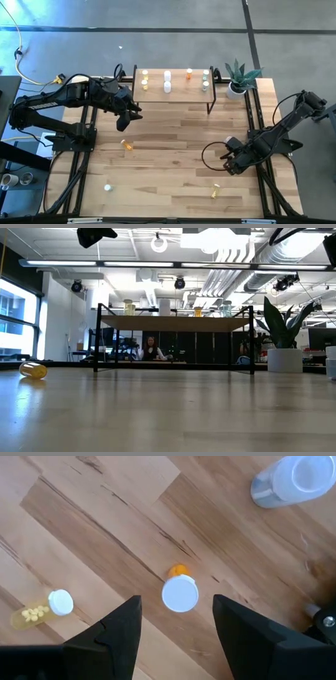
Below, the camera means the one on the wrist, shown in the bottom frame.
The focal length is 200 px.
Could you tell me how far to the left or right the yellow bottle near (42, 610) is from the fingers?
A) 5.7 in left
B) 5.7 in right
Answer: A) 5.7 in left
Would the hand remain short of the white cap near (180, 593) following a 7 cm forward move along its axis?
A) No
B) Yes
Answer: A) No
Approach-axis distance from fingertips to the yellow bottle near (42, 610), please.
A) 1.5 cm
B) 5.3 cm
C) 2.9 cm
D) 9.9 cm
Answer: D) 9.9 cm
